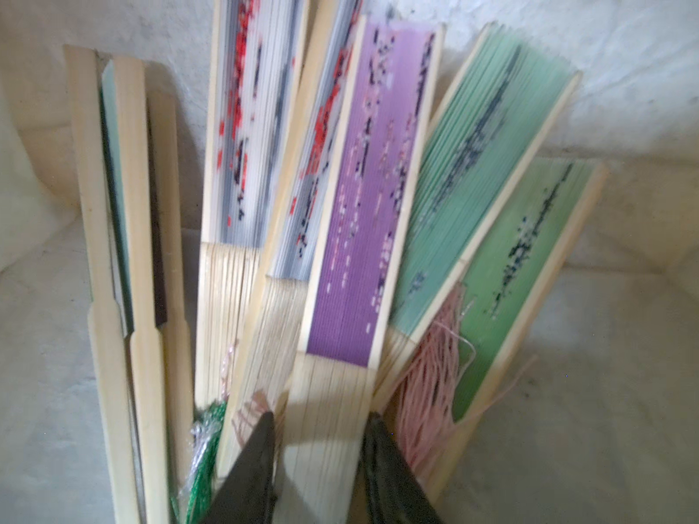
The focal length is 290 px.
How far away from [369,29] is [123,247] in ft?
0.410

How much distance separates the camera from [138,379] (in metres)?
0.116

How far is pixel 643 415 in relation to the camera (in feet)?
0.428

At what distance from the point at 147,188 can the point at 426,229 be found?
4.75 inches

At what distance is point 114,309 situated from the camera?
0.389 feet

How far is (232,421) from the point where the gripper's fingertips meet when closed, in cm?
3.8

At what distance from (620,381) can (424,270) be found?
109 mm

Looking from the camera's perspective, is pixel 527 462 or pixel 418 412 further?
pixel 527 462

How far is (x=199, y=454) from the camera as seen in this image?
114 mm

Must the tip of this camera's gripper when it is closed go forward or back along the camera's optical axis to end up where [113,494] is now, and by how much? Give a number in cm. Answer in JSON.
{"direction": "forward", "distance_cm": 2.1}

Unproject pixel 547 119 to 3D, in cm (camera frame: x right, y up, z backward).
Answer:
(6.4, 4.3, -10.0)

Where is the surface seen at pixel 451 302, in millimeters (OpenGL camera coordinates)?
(35, -13, -105)

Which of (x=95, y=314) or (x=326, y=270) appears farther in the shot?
(x=95, y=314)

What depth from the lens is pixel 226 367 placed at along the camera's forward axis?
0.115m

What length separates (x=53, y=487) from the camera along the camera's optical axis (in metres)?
0.129

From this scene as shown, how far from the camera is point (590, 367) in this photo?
13.7 centimetres

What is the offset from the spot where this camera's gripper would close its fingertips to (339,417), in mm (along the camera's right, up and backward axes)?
(3, 8, 9)

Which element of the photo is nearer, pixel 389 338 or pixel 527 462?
pixel 389 338

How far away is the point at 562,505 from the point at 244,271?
15.3 cm

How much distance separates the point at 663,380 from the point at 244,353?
174mm

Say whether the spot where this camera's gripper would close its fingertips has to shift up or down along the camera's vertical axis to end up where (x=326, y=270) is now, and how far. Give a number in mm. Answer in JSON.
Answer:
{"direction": "up", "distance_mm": 48}

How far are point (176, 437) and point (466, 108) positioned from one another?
16.4 centimetres

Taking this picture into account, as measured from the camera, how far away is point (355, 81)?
0.297ft

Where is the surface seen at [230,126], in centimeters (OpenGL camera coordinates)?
(-4.5, 4.8, -10.9)

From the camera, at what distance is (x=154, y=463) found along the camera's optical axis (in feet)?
0.377
